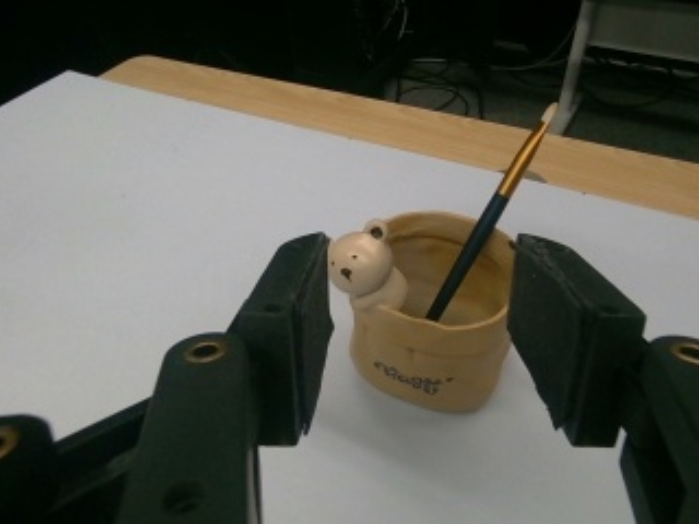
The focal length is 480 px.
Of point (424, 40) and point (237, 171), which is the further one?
point (424, 40)

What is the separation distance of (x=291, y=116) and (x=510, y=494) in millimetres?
413

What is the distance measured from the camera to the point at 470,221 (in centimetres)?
22.4

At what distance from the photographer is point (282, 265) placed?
9.3 centimetres

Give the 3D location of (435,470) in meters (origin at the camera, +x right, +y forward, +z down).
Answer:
(0.042, 0.225, 0.100)

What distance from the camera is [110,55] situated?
1127 millimetres

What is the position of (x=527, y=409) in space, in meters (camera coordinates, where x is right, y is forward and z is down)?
(0.091, 0.237, 0.076)

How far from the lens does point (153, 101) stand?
0.521 m

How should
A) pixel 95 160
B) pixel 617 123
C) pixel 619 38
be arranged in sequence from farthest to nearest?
pixel 617 123 > pixel 619 38 > pixel 95 160

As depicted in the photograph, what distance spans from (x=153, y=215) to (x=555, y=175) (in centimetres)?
33.3

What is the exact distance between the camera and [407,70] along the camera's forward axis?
1.980 metres

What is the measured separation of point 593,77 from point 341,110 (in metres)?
1.720

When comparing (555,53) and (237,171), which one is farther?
(555,53)

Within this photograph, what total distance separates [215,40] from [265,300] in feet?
4.995

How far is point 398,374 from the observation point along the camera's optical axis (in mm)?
221

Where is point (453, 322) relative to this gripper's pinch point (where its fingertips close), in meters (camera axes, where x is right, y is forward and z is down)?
(0.043, 0.159, 0.028)

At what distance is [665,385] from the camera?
6.1 centimetres

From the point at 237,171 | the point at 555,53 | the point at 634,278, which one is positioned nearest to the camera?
the point at 634,278

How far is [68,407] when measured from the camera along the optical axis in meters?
0.280

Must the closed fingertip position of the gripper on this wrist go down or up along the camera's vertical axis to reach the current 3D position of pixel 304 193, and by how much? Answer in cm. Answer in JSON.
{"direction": "up", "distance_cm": 6.2}

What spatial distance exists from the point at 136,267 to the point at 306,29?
4.616 ft

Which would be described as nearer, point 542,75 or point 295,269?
point 295,269

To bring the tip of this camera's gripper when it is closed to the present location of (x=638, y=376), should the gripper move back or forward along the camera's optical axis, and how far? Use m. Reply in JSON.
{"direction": "back", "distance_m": 0.042}

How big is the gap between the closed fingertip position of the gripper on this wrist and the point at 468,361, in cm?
10.2

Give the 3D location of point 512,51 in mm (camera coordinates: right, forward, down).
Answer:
(676, 1915, -874)

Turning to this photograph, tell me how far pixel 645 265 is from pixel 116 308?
0.345 m

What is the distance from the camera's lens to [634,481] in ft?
0.215
